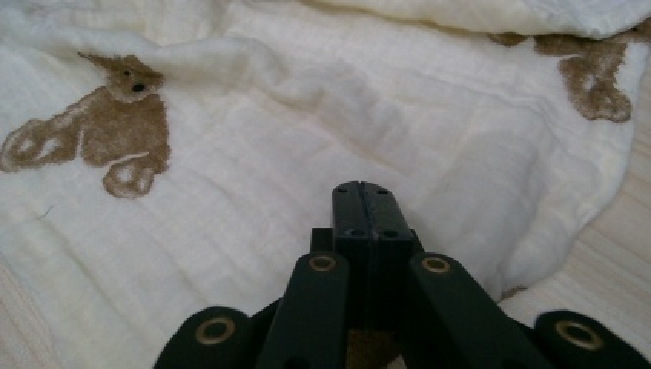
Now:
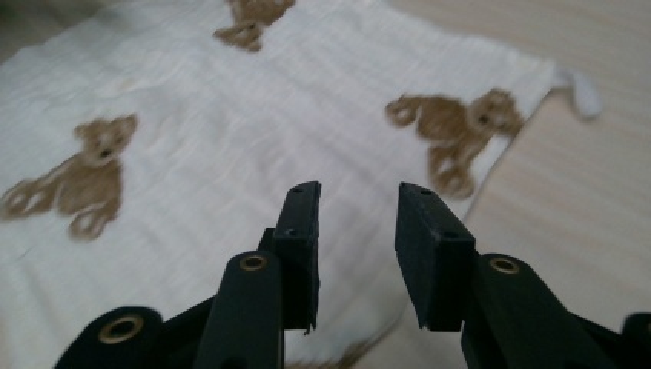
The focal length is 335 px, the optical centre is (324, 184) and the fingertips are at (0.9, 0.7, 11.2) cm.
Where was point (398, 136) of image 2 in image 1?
[515, 55]
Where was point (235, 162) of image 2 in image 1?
[318, 104]
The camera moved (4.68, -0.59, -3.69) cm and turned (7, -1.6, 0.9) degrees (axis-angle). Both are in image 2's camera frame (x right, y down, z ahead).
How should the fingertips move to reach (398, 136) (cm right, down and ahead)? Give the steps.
Same point in image 1: (515, 55)
Lens distortion: small
Corrected for the turn = (515, 55) rotated by (-7, 1.6, -0.9) degrees = (518, 96)
Disparity in x = 518 - 398 = 120 px
Pixels from centre = 518 - 324 = 194 px
Depth = (focal length * move right - pixels from centre * move ahead) / disparity = (335 * 4.68 - 194 * (-3.69)) / 120 = (1567.8 - (-715.86)) / 120 = 2283.66 / 120 = 19.0 cm
Right of the camera = (x - centre x) * depth / focal length = (398 - 324) * 19.0 / 335 = 4.2 cm
Down from the camera = (y - centre y) * depth / focal length = (136 - 184) * 19.0 / 335 = -2.7 cm
Offset = (right, down, depth) - fingertips = (4.2, -2.7, 19.0) - (0.9, 0.7, 11.2) = (3.3, -3.4, 7.8) cm
If I closed now, would that point be between the fingertips? no
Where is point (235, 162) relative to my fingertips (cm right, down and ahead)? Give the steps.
Same point in image 1: (318, 104)
Lens distortion: small
Corrected for the turn = (318, 104) rotated by (-7, 1.6, -0.9) degrees = (326, 146)
Disparity in x = 326 - 235 = 91 px
Pixels from centre = 326 - 324 = 2 px
Depth = (focal length * move right - pixels from centre * move ahead) / disparity = (335 * 4.68 - 2 * (-3.69)) / 91 = (1567.8 - (-7.38)) / 91 = 1575.18 / 91 = 17.3 cm
Right of the camera = (x - centre x) * depth / focal length = (235 - 324) * 17.3 / 335 = -4.6 cm
Down from the camera = (y - centre y) * depth / focal length = (162 - 184) * 17.3 / 335 = -1.1 cm
Offset = (right, down, depth) - fingertips = (-4.6, -1.1, 17.3) - (0.9, 0.7, 11.2) = (-5.5, -1.8, 6.1) cm
If I closed now, would that point be between the fingertips? no
